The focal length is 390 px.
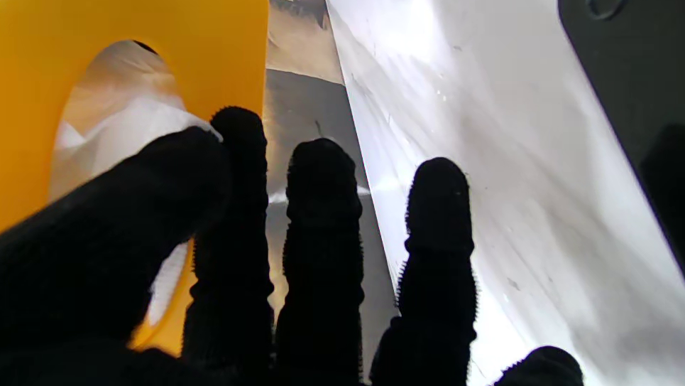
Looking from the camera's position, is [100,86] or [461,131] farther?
[461,131]

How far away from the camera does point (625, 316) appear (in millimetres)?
139

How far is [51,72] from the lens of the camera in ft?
0.275

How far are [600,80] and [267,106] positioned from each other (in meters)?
0.566

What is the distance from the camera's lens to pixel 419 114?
31.3cm

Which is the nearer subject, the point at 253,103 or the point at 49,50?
the point at 49,50

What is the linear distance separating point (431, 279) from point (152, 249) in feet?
0.263

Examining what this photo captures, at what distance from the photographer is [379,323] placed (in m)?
0.510

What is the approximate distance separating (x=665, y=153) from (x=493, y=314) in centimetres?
16.8

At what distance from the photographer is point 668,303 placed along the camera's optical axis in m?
0.122

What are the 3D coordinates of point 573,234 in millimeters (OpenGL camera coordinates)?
(88, -16, -158)

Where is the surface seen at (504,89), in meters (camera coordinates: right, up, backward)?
(0.076, 0.049, -0.189)

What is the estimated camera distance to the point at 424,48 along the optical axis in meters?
0.277

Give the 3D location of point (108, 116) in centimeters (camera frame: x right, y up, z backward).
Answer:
(-6.1, 2.0, -9.6)

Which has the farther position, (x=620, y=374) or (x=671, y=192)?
(x=620, y=374)

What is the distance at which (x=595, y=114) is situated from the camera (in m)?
0.137

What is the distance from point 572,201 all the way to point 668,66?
0.255ft

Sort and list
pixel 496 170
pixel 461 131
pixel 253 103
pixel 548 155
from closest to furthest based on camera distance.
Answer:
pixel 253 103 → pixel 548 155 → pixel 496 170 → pixel 461 131

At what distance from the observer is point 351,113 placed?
642 millimetres

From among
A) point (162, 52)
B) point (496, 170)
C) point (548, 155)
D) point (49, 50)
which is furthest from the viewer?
point (496, 170)

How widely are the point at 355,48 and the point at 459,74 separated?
31.9cm

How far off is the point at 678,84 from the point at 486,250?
158 millimetres

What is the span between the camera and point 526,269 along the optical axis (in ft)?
0.638
